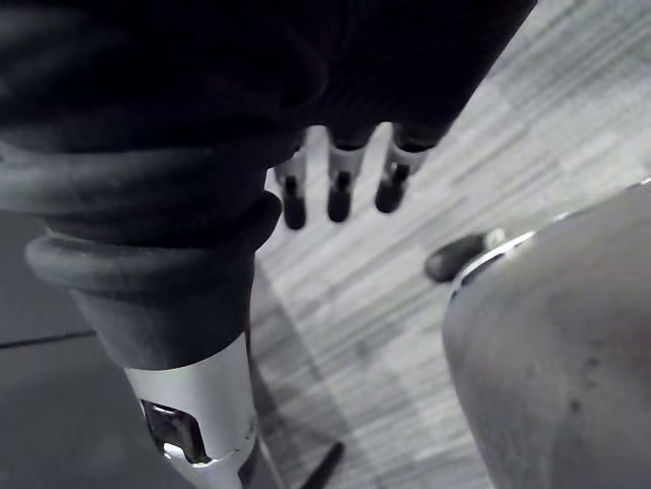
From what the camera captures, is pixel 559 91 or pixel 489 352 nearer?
pixel 489 352

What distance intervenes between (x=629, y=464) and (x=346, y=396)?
59.8cm

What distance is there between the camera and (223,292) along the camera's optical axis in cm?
6.4

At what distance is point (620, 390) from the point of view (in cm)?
7.6

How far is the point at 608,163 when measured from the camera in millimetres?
446

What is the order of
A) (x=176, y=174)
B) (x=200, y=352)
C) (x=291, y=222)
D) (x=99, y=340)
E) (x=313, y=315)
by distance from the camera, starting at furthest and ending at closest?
(x=313, y=315), (x=99, y=340), (x=291, y=222), (x=200, y=352), (x=176, y=174)

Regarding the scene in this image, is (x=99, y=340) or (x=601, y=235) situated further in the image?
(x=99, y=340)

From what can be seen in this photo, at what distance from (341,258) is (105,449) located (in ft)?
1.455

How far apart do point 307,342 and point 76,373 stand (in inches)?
16.05

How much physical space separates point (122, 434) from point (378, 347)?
1.366 feet

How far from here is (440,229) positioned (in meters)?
0.538

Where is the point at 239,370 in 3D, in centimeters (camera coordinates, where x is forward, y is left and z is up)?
(7.6, 1.9, -2.8)

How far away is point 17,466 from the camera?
23.9cm

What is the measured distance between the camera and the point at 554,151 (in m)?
0.472

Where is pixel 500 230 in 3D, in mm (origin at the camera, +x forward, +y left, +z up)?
(502, -297, 38)

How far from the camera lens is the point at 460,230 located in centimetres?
52.6

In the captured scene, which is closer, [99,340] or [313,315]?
[99,340]

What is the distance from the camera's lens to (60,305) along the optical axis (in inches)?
13.11

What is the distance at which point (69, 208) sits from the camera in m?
0.042

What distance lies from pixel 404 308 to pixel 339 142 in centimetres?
50.1

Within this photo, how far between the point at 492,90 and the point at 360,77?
22.26 inches

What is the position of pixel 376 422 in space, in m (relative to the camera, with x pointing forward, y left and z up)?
(0.590, -0.114, -0.319)

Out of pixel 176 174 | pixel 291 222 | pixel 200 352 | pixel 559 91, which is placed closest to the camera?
pixel 176 174
